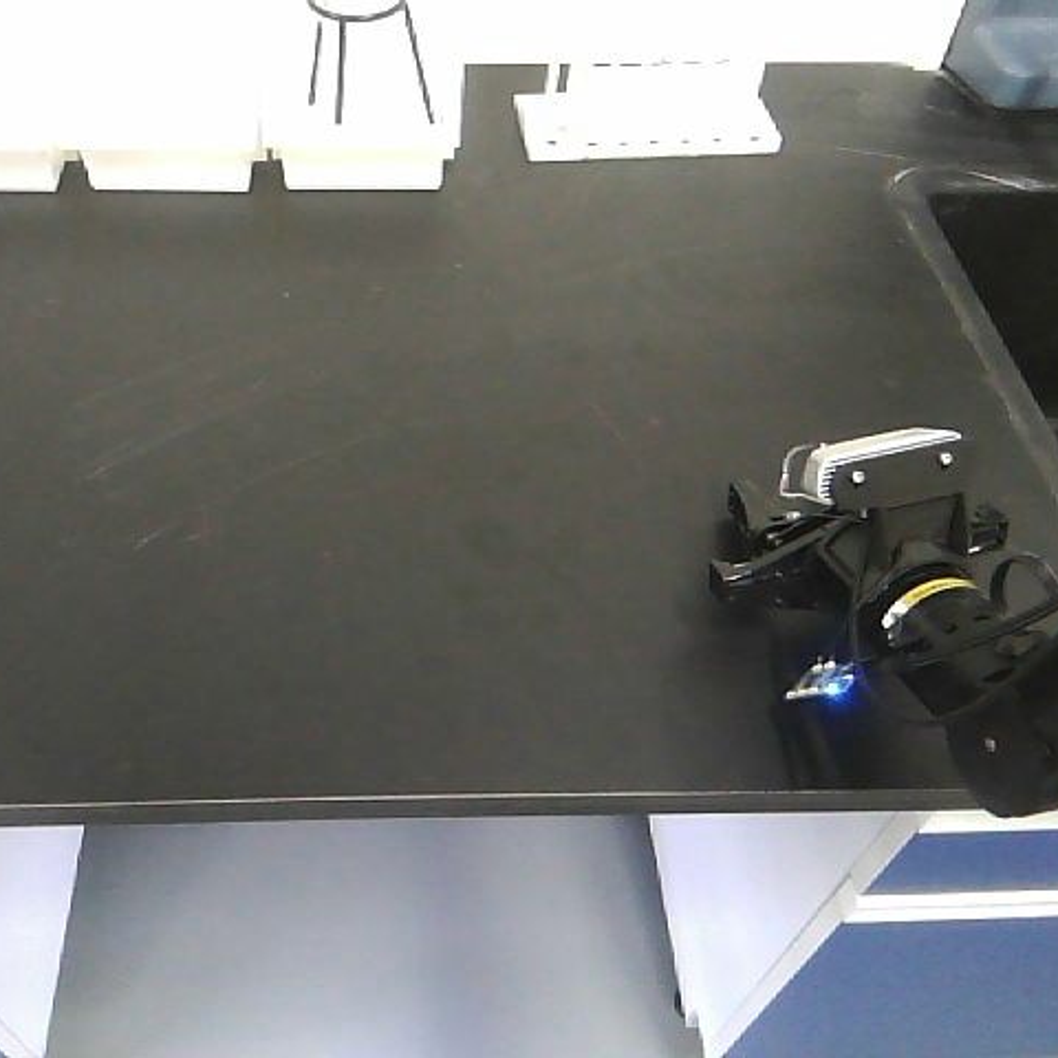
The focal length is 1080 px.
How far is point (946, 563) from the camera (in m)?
0.55
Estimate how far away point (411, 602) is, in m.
0.63
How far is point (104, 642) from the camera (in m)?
0.62
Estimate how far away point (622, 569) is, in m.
0.65
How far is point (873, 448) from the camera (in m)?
0.53
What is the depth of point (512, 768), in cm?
56.6
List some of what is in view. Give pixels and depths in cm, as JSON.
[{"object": "blue plastic container", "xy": [1012, 54], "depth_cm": 96.5}, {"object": "white test tube rack", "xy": [695, 106], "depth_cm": 94.3}, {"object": "black wire tripod stand", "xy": [340, 45], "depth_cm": 100.1}]
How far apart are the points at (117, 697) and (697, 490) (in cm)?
37.7
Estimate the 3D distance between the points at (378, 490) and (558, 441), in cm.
12.8
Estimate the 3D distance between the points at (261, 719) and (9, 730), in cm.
13.6
